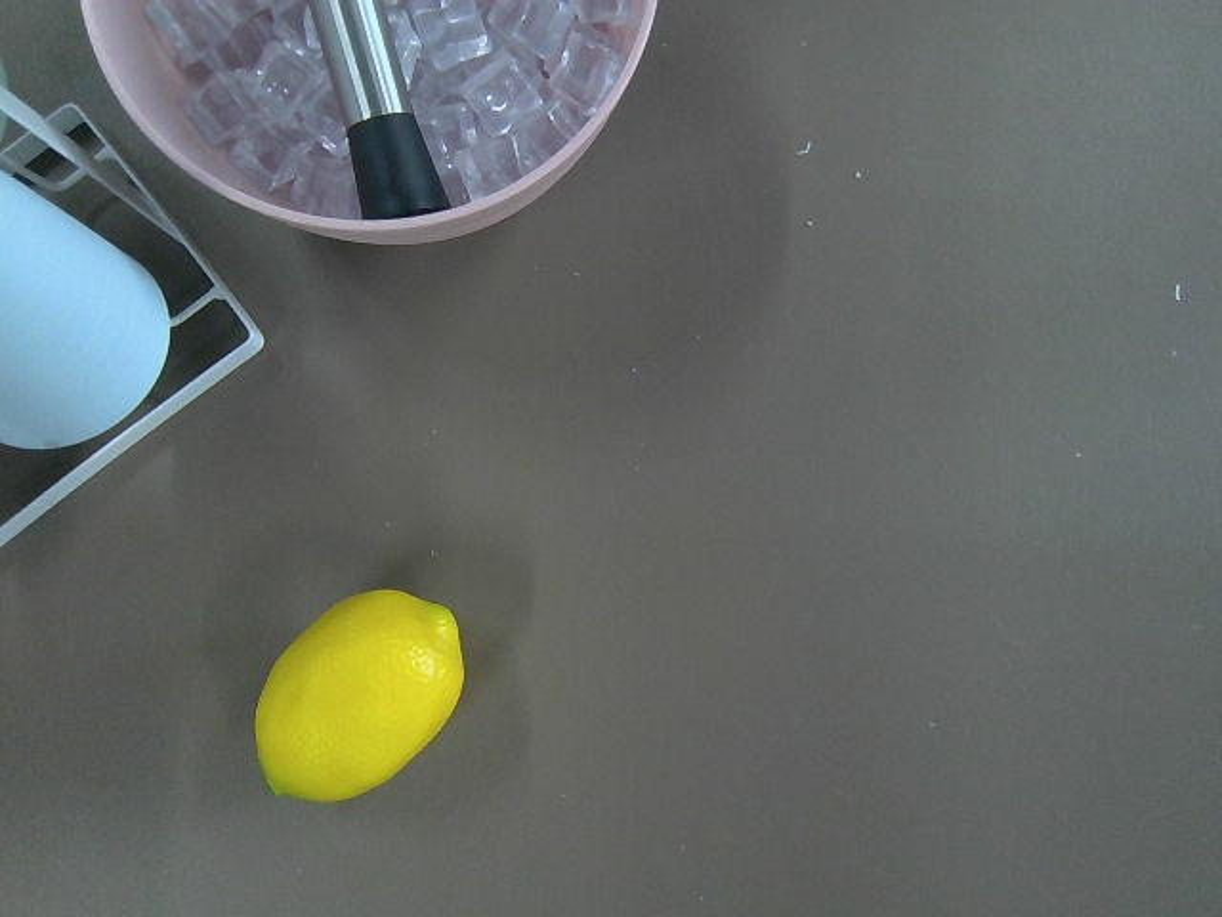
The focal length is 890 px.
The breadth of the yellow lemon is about 6.2 cm.
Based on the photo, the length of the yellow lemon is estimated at 8.8 cm.
